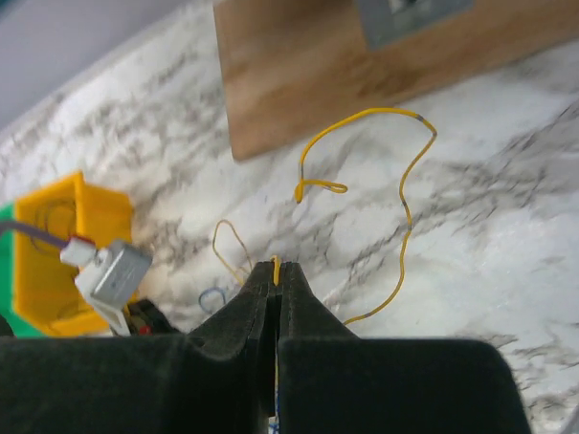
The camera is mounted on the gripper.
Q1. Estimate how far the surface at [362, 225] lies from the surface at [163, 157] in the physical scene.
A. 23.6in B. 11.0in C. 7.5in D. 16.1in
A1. B. 11.0in

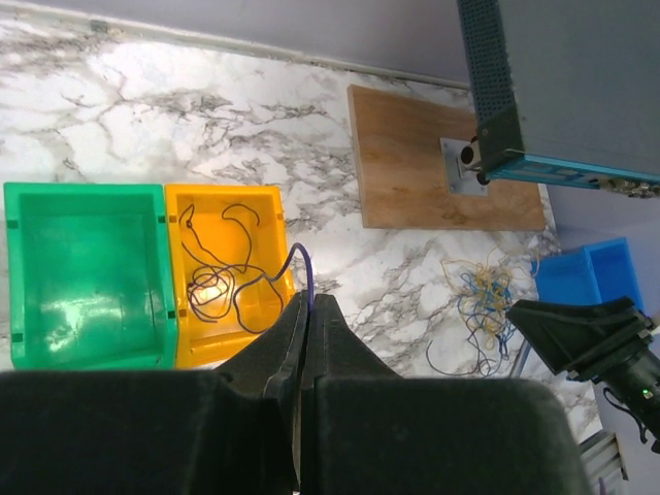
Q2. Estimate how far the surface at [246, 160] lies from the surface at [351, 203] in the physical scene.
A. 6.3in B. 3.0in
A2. A. 6.3in

